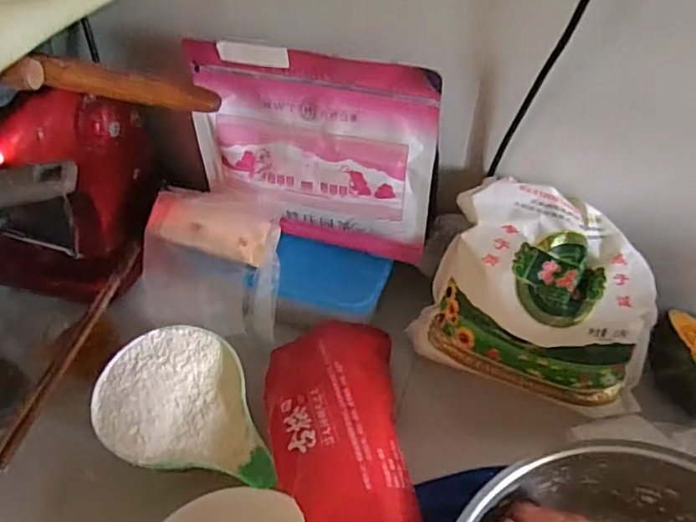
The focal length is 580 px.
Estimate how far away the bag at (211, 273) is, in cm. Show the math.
Opposite edges: (222, 195), (222, 336)
Physical size: about 14.0 cm
Size in the image = 336 - 195 = 141 px
Distance = focal length * physical size / size in the image = 580 * 14.0 / 141 = 57.6 cm
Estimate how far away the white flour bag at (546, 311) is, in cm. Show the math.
Opposite edges: (442, 256), (652, 330)
Physical size: about 20.8 cm
Size in the image = sqrt((652 - 442)^2 + (330 - 256)^2) = 223 px
Distance = focal length * physical size / size in the image = 580 * 20.8 / 223 = 54.1 cm
